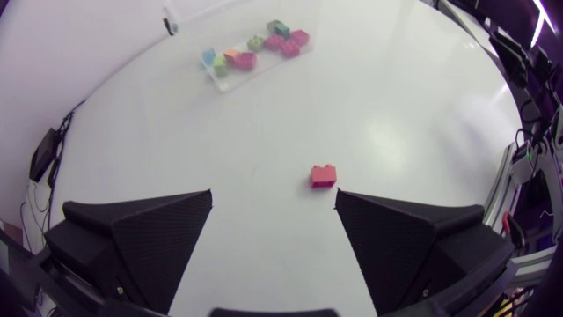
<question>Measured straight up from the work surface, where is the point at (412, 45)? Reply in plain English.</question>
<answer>It's 0 mm up.</answer>
